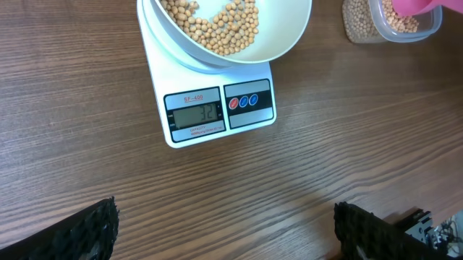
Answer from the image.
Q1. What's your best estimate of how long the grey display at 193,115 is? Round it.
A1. Probably 5 centimetres.

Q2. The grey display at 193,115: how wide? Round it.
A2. 2 centimetres

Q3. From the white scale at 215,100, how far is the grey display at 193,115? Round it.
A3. I get 3 centimetres.

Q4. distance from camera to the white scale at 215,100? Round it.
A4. Estimated at 28 centimetres.

